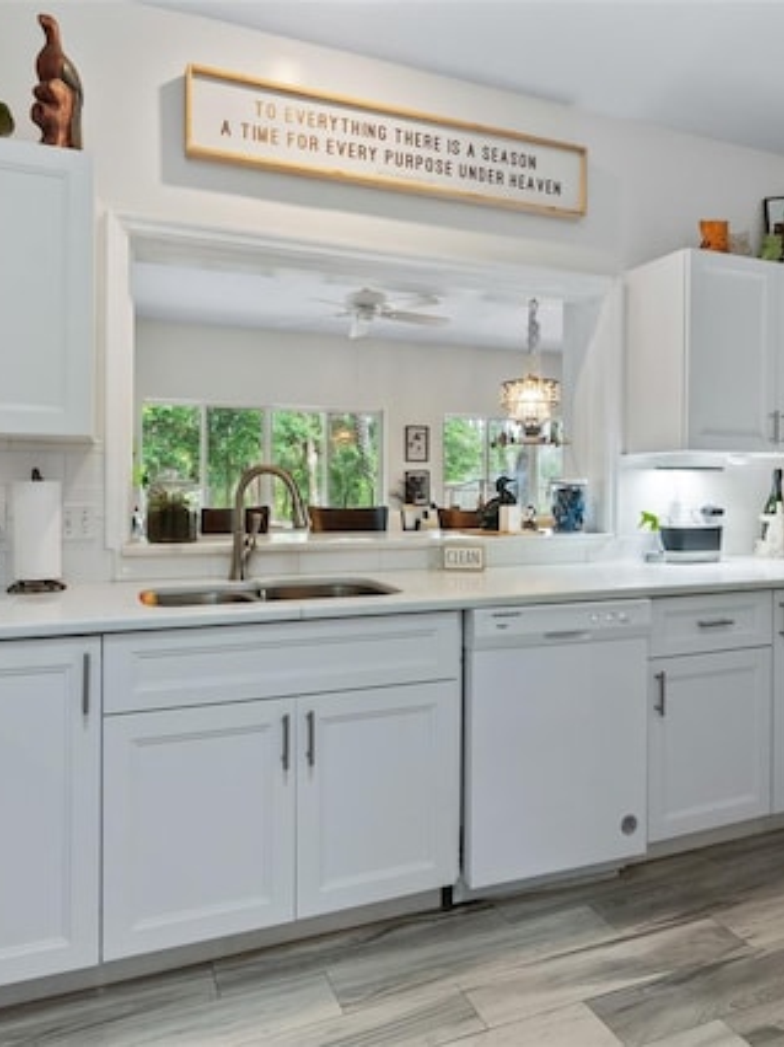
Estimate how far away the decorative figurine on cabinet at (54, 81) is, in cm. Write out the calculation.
Edges: (53, 15), (50, 146)
True size ~ 36.1 cm
Apparent size = sqrt((53 - 50)**2 + (146 - 15)**2) = 131 px
Focal length ~ 760 px
Distance = focal length * true size / apparent size = 760 * 36.1 / 131 = 209.4 cm
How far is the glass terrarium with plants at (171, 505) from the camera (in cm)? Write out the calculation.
Edges: (171, 478), (171, 543)
True size ~ 22.6 cm
Apparent size = 543 - 478 = 65 px
Distance = focal length * true size / apparent size = 760 * 22.6 / 65 = 264.2 cm
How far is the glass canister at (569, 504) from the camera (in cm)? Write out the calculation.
Edges: (568, 481), (568, 533)
True size ~ 22.4 cm
Apparent size = 533 - 481 = 52 px
Distance = focal length * true size / apparent size = 760 * 22.4 / 52 = 327.4 cm
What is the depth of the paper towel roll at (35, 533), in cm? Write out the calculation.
Edges: (34, 479), (38, 584)
True size ~ 30.9 cm
Apparent size = sqrt((38 - 34)**2 + (584 - 479)**2) = 105 px
Distance = focal length * true size / apparent size = 760 * 30.9 / 105 = 223.7 cm
